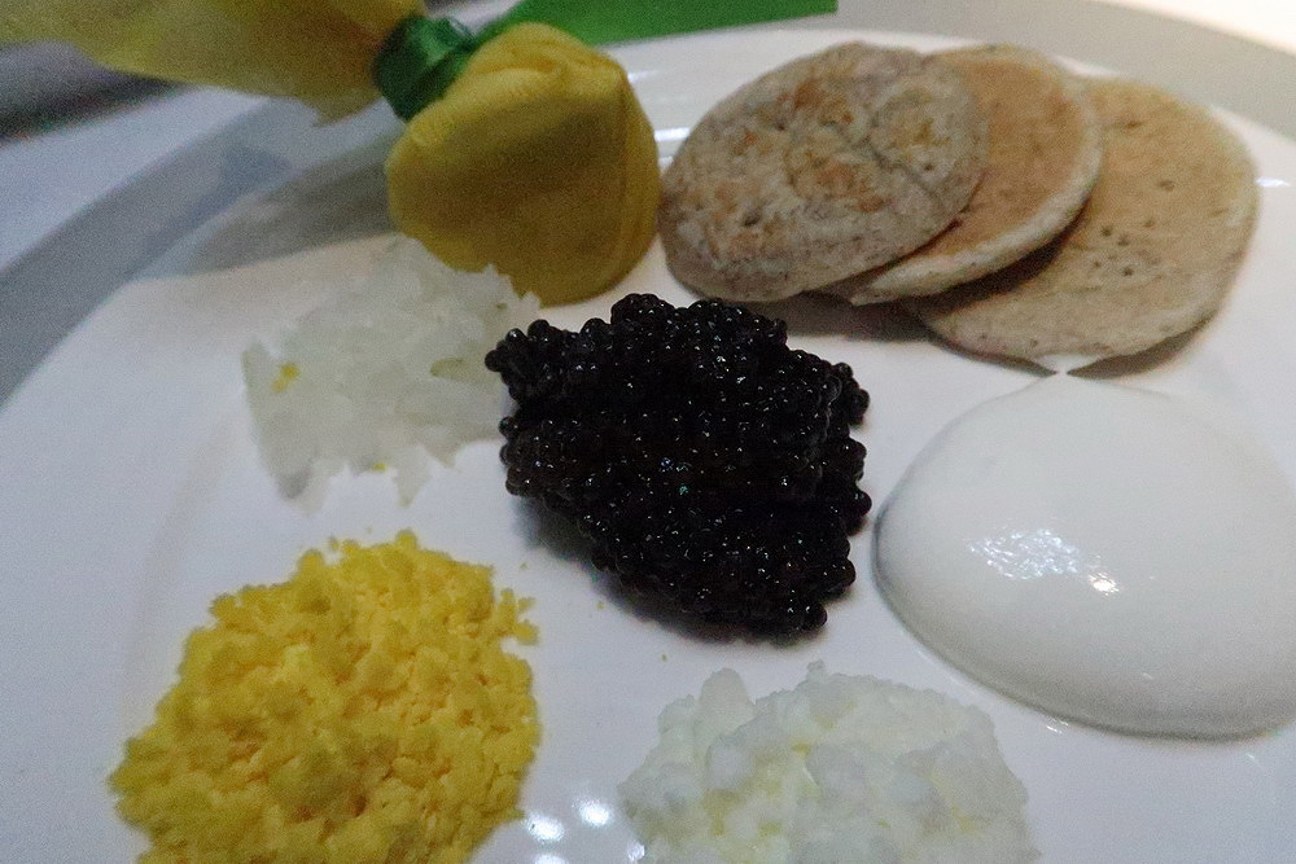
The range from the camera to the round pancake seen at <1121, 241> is 0.177 metres.
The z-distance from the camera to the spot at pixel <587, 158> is 0.179 metres.
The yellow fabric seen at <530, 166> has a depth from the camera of 0.177 metres.
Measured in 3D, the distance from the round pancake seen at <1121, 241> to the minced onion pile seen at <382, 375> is 0.111 metres.
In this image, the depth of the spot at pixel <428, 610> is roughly 0.144 metres.
